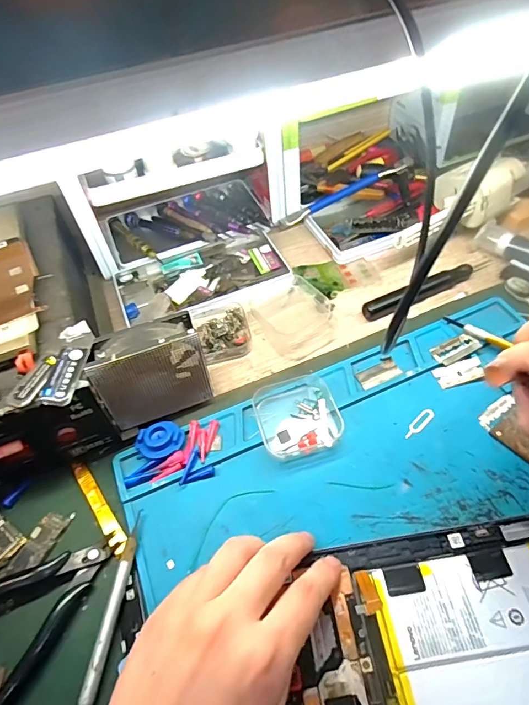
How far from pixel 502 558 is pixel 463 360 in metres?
0.158

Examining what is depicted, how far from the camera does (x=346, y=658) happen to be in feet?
0.809

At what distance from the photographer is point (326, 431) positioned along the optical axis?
33.7 centimetres

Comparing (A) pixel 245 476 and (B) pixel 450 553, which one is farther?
(A) pixel 245 476

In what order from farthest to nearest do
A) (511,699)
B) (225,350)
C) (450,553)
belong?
(225,350)
(450,553)
(511,699)

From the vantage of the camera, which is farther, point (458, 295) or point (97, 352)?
point (458, 295)

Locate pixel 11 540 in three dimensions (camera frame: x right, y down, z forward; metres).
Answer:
(-0.180, 0.133, 0.308)

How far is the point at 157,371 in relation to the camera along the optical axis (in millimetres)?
315

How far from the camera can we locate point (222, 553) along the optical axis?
0.775 feet

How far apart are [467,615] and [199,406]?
9.22 inches

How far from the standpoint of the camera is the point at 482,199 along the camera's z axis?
432 mm

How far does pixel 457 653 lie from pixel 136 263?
0.440 metres

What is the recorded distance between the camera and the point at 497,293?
16.52 inches

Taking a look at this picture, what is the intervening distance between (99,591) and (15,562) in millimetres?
64

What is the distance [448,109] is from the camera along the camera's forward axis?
19.27 inches

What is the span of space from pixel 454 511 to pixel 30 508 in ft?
1.005

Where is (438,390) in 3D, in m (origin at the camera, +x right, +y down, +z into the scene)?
(0.144, 0.032, 0.358)

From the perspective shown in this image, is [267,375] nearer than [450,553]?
No

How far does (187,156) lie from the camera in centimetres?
44.2

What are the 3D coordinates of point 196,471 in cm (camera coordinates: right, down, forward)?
(-5.2, 9.0, 32.7)

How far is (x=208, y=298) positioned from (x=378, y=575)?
29.4cm

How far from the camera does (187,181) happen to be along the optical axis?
45.6 centimetres

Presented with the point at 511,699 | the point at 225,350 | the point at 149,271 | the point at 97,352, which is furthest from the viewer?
the point at 149,271
